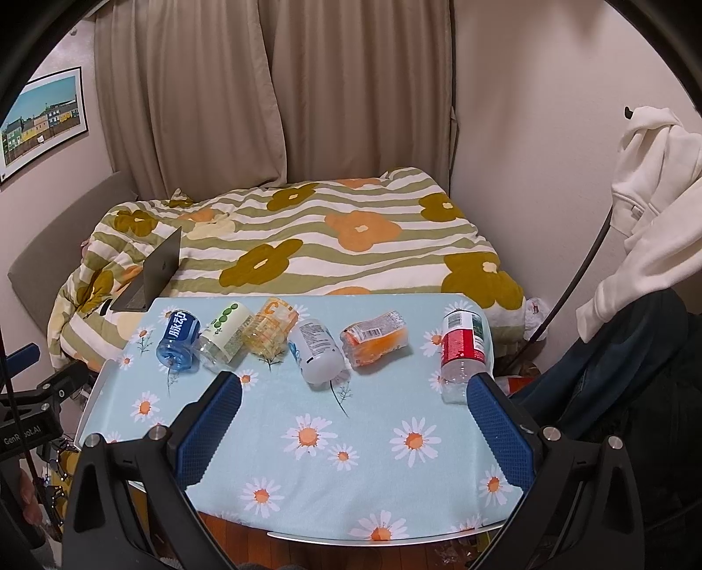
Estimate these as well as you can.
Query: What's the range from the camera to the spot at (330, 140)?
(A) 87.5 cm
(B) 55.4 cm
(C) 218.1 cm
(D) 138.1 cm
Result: D
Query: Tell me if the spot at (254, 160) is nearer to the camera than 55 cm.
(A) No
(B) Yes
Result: A
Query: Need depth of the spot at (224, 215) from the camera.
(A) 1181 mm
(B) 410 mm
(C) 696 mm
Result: A
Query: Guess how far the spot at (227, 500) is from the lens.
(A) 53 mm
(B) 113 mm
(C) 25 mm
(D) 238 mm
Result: D
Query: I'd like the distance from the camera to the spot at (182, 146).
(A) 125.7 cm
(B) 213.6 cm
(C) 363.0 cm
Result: A
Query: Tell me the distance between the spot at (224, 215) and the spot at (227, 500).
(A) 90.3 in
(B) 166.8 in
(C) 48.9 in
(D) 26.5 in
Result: C
